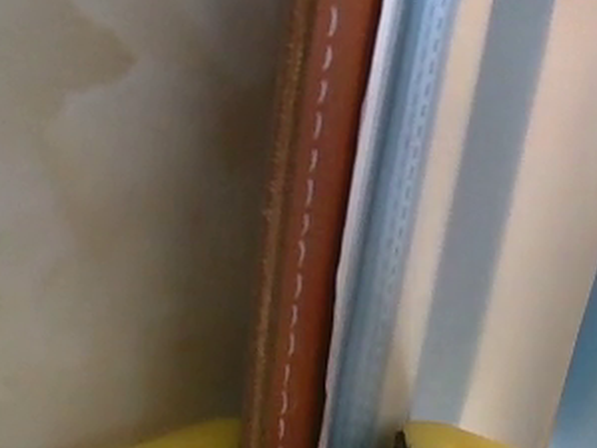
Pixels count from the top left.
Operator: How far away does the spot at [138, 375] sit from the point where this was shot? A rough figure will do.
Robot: 9 cm
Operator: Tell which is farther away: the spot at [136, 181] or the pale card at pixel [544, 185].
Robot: the pale card at pixel [544, 185]
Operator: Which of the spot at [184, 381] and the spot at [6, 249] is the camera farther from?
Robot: the spot at [184, 381]
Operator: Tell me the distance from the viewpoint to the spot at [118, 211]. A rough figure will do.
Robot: 8 cm
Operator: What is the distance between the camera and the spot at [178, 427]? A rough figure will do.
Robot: 9 cm
